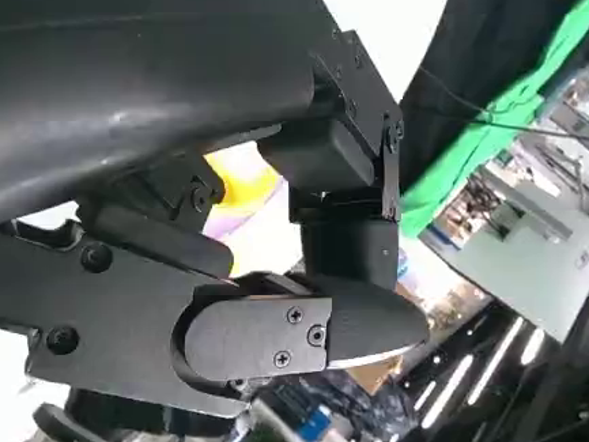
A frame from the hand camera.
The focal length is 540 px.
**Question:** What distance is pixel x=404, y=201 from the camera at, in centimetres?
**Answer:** roughly 104.0 cm

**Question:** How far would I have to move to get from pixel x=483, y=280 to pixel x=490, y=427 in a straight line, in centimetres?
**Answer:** roughly 423.1 cm

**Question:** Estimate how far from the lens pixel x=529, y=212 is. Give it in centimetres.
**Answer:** roughly 153.6 cm

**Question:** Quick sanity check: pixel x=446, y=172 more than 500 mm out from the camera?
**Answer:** yes

